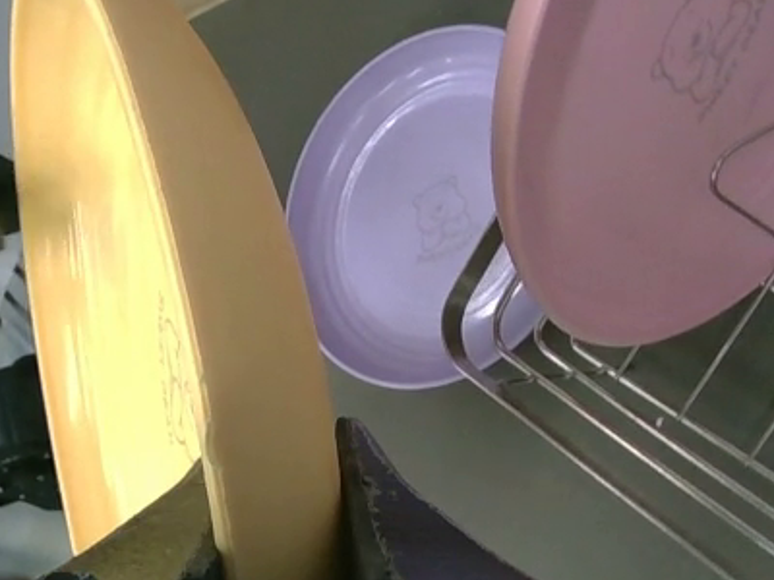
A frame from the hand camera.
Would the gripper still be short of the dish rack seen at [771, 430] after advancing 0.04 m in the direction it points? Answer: yes
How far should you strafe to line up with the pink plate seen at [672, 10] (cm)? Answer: right by 11.2 cm
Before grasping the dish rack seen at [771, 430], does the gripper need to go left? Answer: no
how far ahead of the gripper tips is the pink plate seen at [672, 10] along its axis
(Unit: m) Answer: 0.139 m
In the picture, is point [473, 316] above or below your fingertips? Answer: above
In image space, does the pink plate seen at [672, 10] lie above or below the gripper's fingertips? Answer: above
